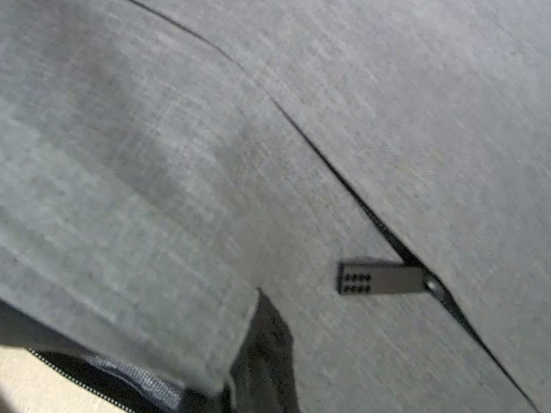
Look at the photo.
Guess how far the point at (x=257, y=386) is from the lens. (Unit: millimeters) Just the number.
86
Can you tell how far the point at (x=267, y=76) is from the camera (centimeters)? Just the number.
14.5
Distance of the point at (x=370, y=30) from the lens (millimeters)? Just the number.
170
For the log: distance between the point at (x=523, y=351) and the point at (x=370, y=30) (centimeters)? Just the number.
13.4
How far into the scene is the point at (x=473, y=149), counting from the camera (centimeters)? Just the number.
18.7
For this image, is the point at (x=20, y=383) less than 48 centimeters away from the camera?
yes
